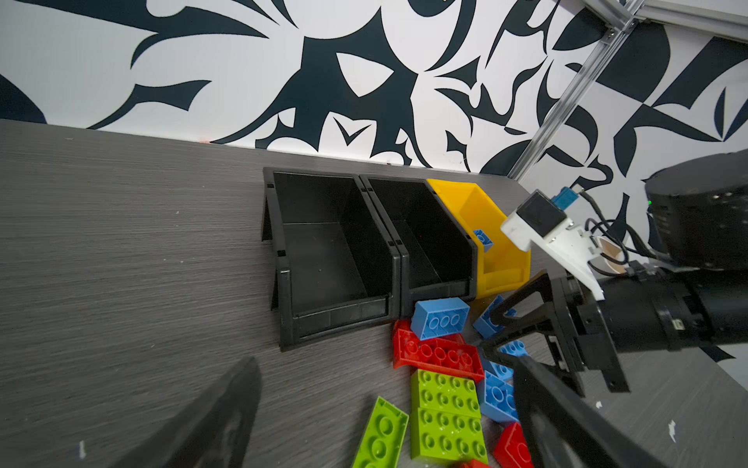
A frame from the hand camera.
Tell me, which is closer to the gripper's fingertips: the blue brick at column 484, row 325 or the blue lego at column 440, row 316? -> the blue lego
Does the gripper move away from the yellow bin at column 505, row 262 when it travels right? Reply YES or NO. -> NO
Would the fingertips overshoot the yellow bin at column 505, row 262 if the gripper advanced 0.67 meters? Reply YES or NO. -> YES
